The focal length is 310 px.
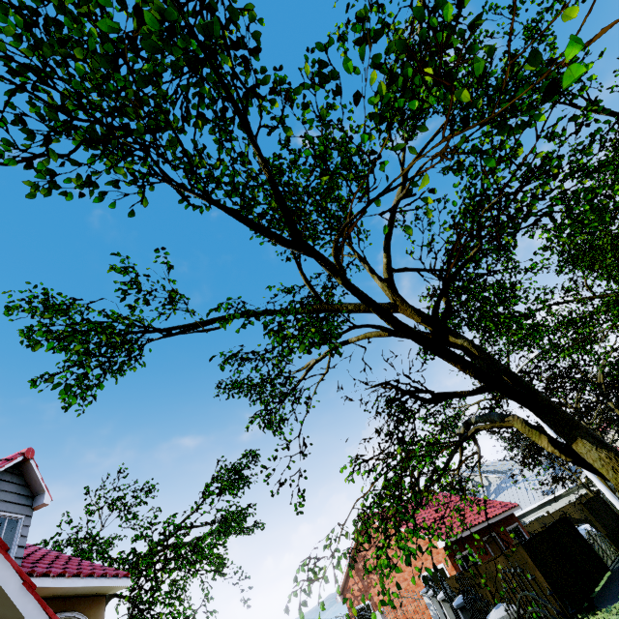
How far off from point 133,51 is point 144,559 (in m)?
19.1

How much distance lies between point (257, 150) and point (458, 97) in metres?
1.98

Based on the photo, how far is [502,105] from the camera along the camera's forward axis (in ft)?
10.6

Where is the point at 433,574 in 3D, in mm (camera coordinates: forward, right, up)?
(17875, 7178, -15278)

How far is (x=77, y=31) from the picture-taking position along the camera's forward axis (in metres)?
2.97

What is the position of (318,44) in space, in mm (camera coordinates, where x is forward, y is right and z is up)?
(3375, 100, 2895)

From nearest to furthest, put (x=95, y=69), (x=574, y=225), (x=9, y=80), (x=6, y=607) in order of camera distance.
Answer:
(x=6, y=607) < (x=9, y=80) < (x=95, y=69) < (x=574, y=225)

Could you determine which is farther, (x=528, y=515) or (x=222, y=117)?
(x=528, y=515)

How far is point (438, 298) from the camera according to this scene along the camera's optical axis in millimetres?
6074

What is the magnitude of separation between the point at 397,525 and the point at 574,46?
7047 millimetres

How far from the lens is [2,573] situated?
87.4 inches

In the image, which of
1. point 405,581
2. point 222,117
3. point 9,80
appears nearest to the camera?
point 9,80

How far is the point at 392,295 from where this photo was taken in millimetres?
8289

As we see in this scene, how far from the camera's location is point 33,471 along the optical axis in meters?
9.17

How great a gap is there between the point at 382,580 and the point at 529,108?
6769 millimetres

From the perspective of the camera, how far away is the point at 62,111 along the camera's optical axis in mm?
3328

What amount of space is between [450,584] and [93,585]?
15037 millimetres

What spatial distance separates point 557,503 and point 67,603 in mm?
36753

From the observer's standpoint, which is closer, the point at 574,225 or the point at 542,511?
the point at 574,225

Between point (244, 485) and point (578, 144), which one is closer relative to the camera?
point (578, 144)

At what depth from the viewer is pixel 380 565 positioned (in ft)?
17.4

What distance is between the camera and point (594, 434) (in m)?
5.12

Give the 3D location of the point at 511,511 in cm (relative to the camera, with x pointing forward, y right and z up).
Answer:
(2252, 1467, -1467)
